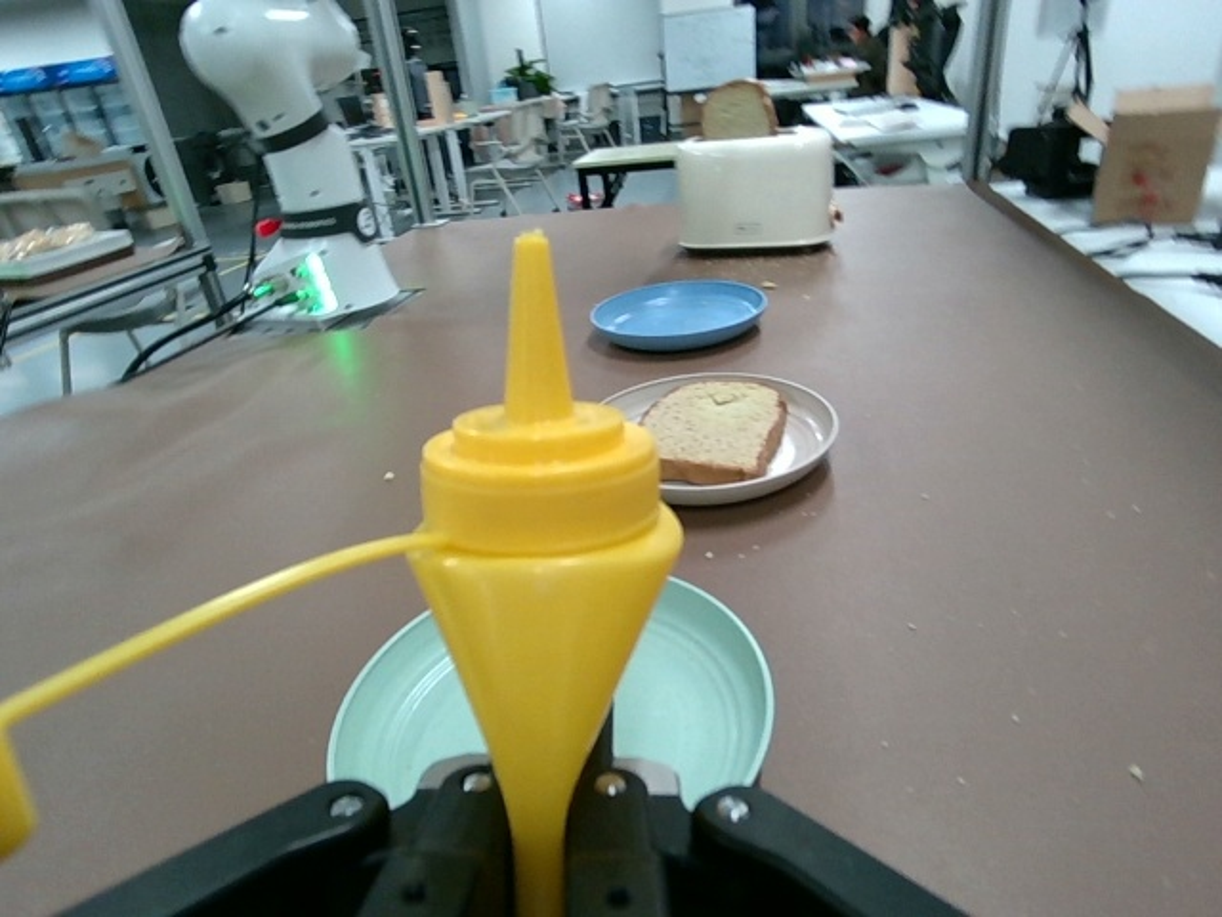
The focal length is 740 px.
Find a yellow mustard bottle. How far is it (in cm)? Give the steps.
Pixel: (545, 581)
Endpoints: (433, 607), (679, 533)
Size in pixels = √((679 - 433)² + (607 - 533)²) = 257 px
Actual size ≈ 4.0 cm
Depth = focal length · actual size / size in pixels = 740 · 4.0 / 257 = 11.5 cm
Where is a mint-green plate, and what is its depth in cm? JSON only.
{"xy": [694, 698], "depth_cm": 35.2}
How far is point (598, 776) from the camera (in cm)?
12.0
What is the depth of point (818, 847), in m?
0.101
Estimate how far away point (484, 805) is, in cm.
11.3
